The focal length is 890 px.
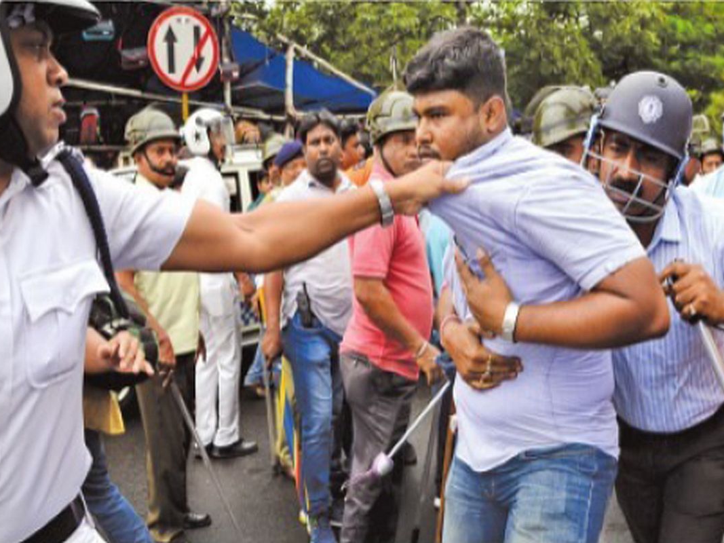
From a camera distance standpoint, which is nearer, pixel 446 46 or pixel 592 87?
pixel 446 46

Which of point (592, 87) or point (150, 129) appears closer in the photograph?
point (150, 129)

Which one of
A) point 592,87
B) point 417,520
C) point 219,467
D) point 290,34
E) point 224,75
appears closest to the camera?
point 417,520

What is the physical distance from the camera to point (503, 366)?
2.41 meters

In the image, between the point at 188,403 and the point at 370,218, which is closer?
the point at 370,218

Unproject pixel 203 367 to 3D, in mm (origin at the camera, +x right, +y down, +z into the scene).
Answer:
(-1091, 662, 6117)

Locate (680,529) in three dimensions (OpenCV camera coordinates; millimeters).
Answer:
(1055, 854, 2971)

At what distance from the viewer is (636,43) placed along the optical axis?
1004 inches

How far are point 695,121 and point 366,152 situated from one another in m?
3.69

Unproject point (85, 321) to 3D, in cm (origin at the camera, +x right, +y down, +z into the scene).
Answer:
(-63, 11, 200)

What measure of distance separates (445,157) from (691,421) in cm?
120

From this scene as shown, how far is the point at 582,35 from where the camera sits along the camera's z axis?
83.1ft

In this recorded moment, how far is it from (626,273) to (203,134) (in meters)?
5.04

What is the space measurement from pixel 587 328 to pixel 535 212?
31cm

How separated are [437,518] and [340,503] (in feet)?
1.88

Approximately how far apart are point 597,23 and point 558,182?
2514 cm

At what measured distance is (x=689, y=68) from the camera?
2768 cm

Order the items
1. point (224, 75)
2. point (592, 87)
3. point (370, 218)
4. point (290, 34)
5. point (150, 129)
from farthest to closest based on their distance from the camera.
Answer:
point (592, 87) > point (290, 34) > point (224, 75) > point (150, 129) > point (370, 218)

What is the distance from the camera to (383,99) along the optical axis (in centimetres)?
469

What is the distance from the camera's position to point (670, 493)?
9.88 ft

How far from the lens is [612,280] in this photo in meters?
2.15

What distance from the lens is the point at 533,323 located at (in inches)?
88.3

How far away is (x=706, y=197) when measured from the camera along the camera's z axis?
2.98 m
